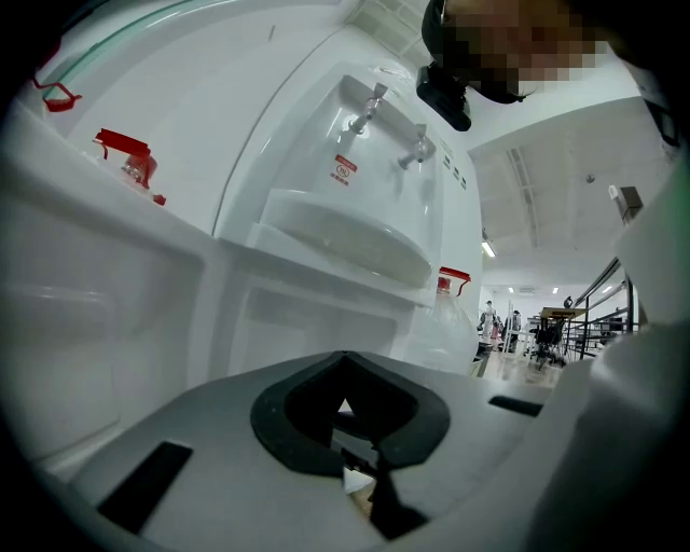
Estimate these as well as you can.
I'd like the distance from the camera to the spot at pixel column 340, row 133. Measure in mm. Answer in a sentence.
The depth of the spot at pixel column 340, row 133 is 199 millimeters.
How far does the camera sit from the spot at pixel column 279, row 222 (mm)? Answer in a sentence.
The distance from the camera to the spot at pixel column 279, row 222 is 127 millimeters.
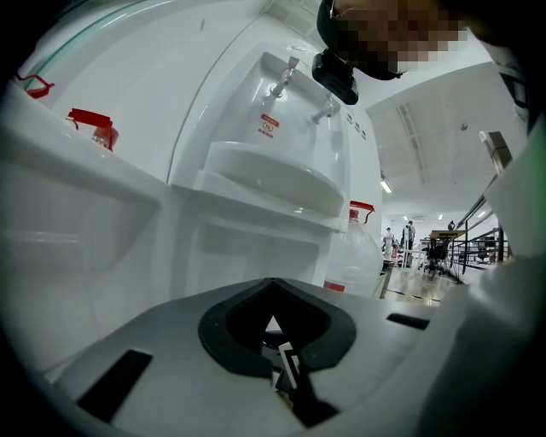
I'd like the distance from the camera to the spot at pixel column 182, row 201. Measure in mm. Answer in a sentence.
The depth of the spot at pixel column 182, row 201 is 134 millimeters.
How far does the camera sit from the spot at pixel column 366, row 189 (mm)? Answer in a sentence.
The distance from the camera to the spot at pixel column 366, row 189 is 877 millimeters.
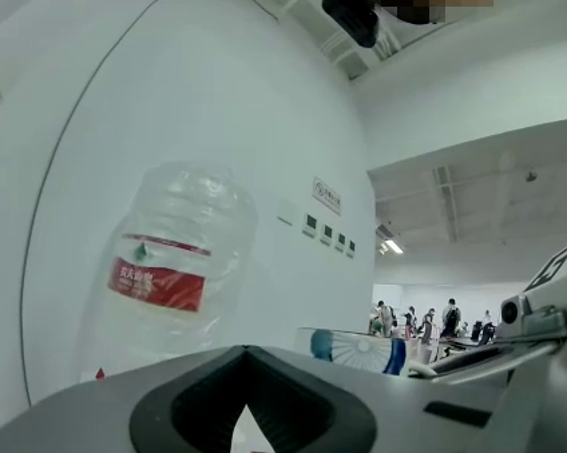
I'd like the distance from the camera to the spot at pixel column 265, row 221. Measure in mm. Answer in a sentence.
The depth of the spot at pixel column 265, row 221 is 727 millimeters.
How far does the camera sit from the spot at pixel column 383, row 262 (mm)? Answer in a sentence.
The distance from the camera to the spot at pixel column 383, row 262 is 6008 millimeters.
